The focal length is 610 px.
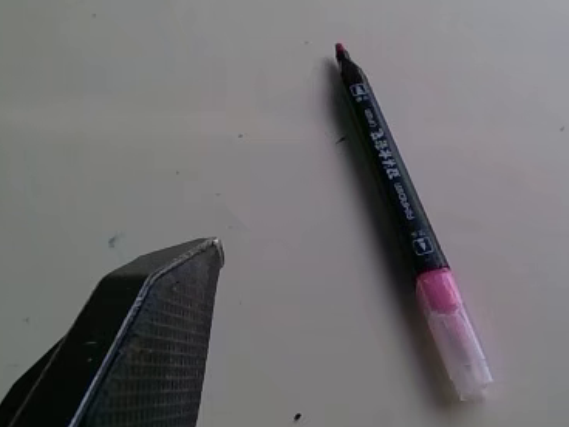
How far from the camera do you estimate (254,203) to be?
19.0 cm

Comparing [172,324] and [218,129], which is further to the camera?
[218,129]

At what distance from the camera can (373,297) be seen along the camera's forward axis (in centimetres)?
16.5

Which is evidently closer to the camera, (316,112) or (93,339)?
(93,339)

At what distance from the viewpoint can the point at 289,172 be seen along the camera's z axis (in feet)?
0.644

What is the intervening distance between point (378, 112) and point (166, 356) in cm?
14.3

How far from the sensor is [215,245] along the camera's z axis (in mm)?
102

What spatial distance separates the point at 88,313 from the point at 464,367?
105mm

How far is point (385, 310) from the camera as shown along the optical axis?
16.2 cm

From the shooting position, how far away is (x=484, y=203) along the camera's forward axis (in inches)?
7.06

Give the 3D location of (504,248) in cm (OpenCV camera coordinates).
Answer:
(6.3, 1.0, 16.9)

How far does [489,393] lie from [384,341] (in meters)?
0.029

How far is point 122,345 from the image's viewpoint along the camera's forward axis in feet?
0.223

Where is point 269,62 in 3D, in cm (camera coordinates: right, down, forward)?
(-0.5, -5.6, 23.0)

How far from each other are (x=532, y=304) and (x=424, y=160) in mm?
59

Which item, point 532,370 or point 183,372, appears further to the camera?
point 532,370

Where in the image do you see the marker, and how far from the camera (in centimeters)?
[398,191], 18.1 centimeters

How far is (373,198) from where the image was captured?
0.613 feet
